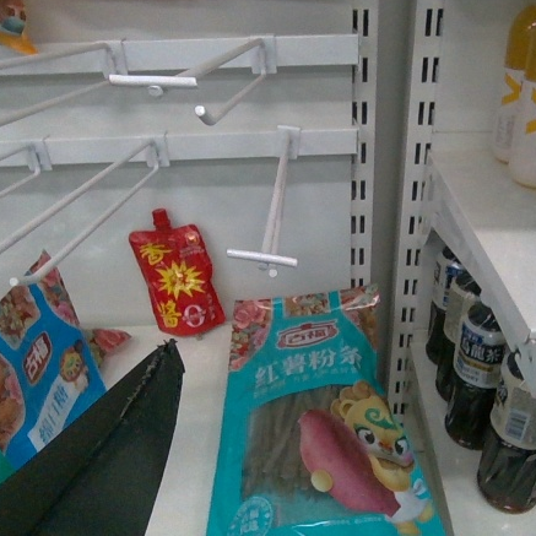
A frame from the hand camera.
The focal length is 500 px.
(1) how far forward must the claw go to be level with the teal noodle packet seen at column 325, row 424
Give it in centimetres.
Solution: 25.2 centimetres.
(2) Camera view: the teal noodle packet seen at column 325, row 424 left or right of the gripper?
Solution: Left.
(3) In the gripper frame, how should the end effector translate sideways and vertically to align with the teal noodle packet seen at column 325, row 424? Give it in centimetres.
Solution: Left: 1.8 centimetres; down: 31.2 centimetres.
